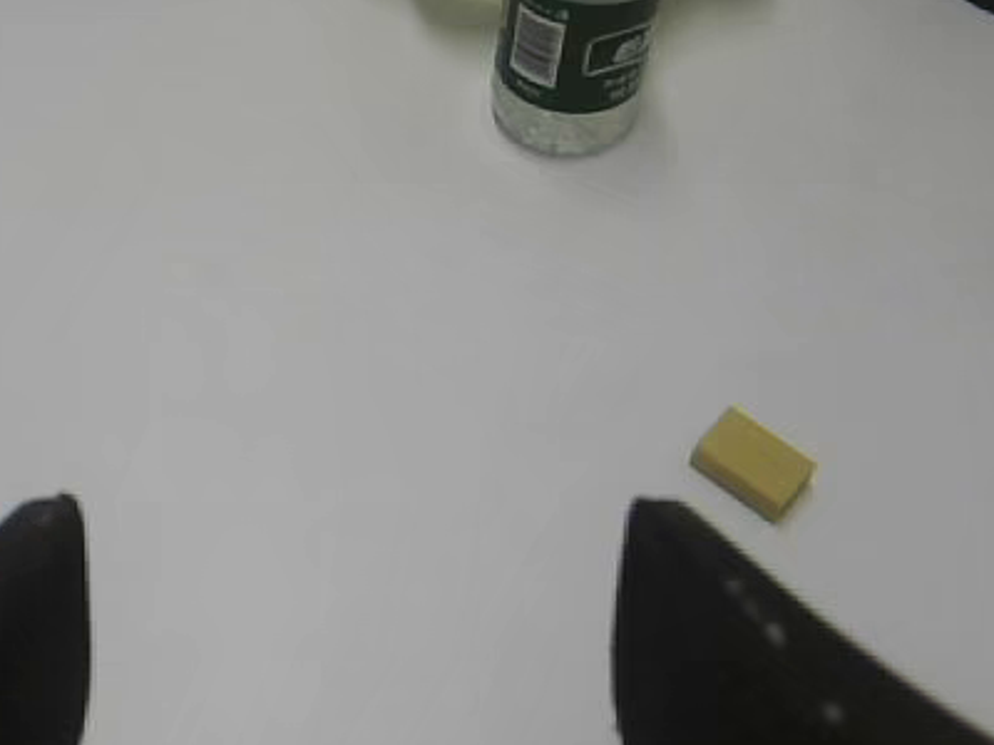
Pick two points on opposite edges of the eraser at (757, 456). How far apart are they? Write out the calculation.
True span ≈ 2.3 cm
Edge pixels: (731, 493), (773, 435)
Span in the image = √((773 - 731)² + (493 - 435)²) = 72 px
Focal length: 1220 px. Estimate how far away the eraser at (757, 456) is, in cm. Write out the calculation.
Depth = focal length × true span / span in the image = 1220 × 2.3 / 72 = 39.0 cm
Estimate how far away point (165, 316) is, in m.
0.436
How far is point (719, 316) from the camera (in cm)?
43.2
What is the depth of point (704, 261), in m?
0.449
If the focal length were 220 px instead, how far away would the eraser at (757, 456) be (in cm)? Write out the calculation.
Depth = focal length × true span / span in the image = 220 × 2.3 / 72 = 7.0 cm
